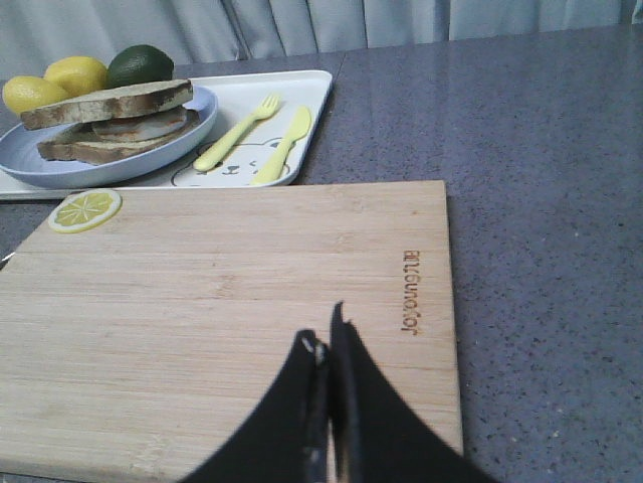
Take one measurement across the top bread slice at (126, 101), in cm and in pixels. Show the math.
Physical size: about 16.5 cm
Opposite edges: (21, 116), (192, 92)
Size in the image = sqrt((192 - 21)^2 + (116 - 92)^2) = 173 px
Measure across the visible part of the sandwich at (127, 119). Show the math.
Physical size: about 15.1 cm
Opposite edges: (37, 144), (181, 105)
Size in the image = sqrt((181 - 37)^2 + (144 - 105)^2) = 149 px
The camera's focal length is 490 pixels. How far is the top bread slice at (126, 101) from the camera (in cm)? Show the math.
Distance from the camera = focal length * physical size / size in the image = 490 * 16.5 / 173 = 46.7 cm
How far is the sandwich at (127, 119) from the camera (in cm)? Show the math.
Distance from the camera = focal length * physical size / size in the image = 490 * 15.1 / 149 = 49.7 cm
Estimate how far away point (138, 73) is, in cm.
59.3
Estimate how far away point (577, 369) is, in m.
0.255
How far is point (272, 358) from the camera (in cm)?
26.7
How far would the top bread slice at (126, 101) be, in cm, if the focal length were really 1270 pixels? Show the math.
Distance from the camera = focal length * physical size / size in the image = 1270 * 16.5 / 173 = 121.1 cm
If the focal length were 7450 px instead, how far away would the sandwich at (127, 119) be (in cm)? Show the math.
Distance from the camera = focal length * physical size / size in the image = 7450 * 15.1 / 149 = 755.0 cm
